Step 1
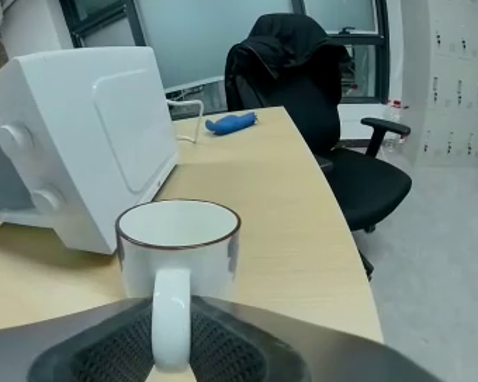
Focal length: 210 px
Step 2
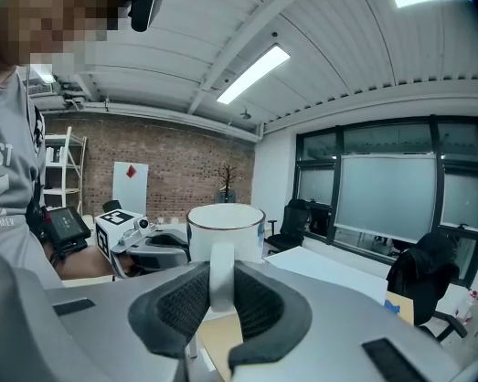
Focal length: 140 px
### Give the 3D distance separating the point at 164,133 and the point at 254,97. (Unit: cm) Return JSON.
{"result_cm": 185.6}

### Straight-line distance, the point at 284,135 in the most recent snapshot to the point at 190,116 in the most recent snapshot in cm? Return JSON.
{"result_cm": 201.9}

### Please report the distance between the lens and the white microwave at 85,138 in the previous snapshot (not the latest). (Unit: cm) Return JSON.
{"result_cm": 16.9}

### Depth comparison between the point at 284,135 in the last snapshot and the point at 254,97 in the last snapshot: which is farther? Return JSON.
{"result": "point at 284,135 in the last snapshot"}

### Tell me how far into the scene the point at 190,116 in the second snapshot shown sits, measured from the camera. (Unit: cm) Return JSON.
{"result_cm": 234.2}

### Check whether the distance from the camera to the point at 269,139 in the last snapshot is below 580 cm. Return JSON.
{"result": true}

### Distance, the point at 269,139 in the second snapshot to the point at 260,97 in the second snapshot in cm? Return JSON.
{"result_cm": 116.9}

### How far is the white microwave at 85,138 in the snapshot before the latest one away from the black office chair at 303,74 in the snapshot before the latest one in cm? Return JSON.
{"result_cm": 96.3}

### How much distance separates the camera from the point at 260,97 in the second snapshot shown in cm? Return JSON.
{"result_cm": 225.9}

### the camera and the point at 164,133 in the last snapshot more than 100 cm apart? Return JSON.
{"result": true}

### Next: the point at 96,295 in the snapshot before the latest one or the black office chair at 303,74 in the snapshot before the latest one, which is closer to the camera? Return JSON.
{"result": "point at 96,295 in the snapshot before the latest one"}

